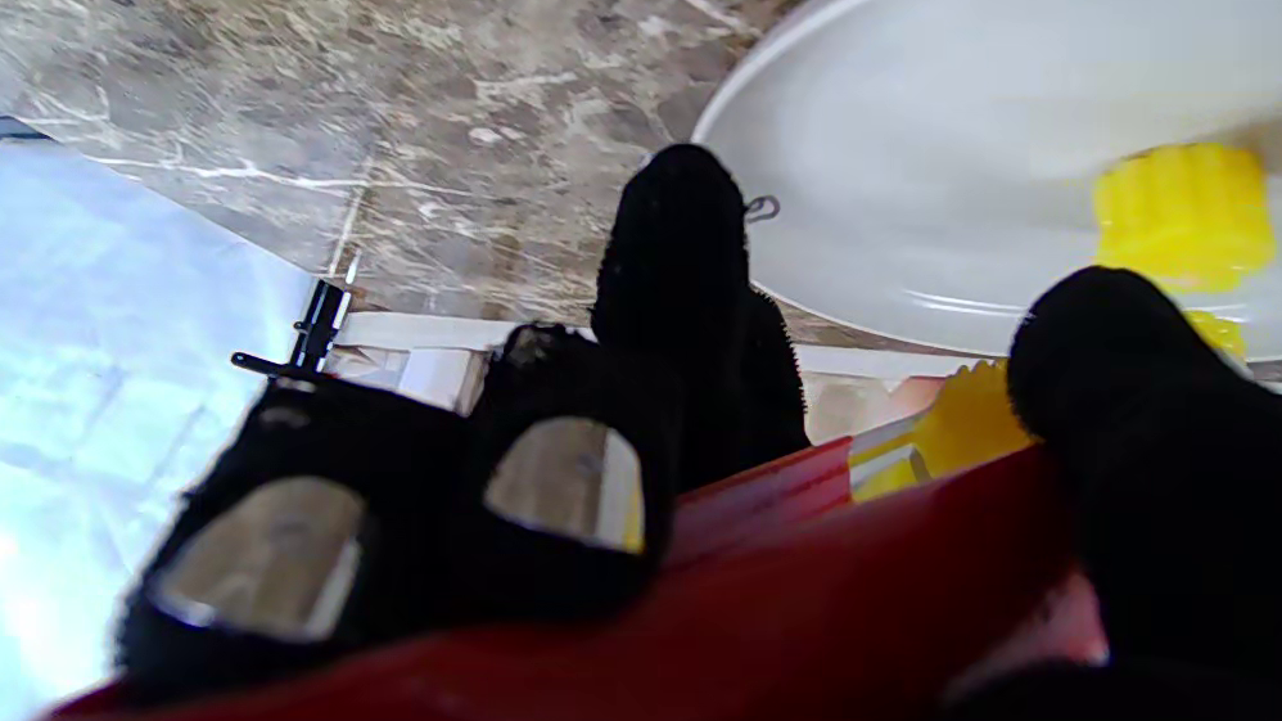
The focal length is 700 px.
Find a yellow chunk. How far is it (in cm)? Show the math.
Position in the image: (1186, 225)
Edge pixels: (1181, 146), (1188, 292)
Apparent size = sqrt((1188 - 1181)^2 + (292 - 146)^2) = 146 px
Real size: about 4.5 cm
Depth = focal length * real size / apparent size = 700 * 4.5 / 146 = 21.6 cm
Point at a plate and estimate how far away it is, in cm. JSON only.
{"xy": [1128, 13], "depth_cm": 17.1}
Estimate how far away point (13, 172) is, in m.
1.767
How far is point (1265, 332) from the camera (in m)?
0.262
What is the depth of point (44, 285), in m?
1.730
